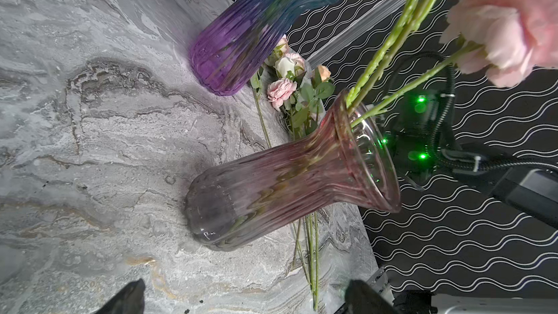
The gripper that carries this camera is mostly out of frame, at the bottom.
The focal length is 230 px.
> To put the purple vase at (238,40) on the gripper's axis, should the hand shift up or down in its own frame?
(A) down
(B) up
(B) up
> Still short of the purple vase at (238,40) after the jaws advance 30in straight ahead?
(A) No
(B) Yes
(A) No
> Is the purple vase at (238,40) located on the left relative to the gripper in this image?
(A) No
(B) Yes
(B) Yes
